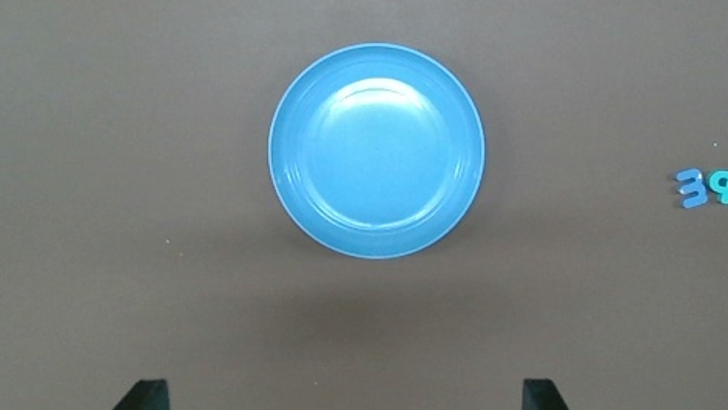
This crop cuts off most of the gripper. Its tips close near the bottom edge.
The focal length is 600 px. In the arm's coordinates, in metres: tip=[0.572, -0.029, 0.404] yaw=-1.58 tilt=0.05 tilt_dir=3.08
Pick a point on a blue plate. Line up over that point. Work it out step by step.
Blue plate: pixel (374, 151)
Spot straight below the gripper: (376, 174)
Error right in the picture: about -0.001 m
Error up in the picture: about 0.021 m
Picture right, in the arm's axes = (cos(yaw), sin(yaw)) = (cos(-1.58), sin(-1.58)) = (-0.009, -1.000)
Picture up, in the arm's axes = (-sin(yaw), cos(yaw)) = (1.000, -0.009)
Move = error right * picture right + error up * picture up = -0.001 * (-0.009, -1.000) + 0.021 * (1.000, -0.009) = (0.021, 0.001) m
Goal = tip + move = (0.572, -0.029) + (0.021, 0.001) = (0.593, -0.028) m
Length of the move = sqrt(0.021^2 + 0.001^2) = 0.021 m
Lined up before moving (within 0.02 m)? 0.021 >= 0.02, so no
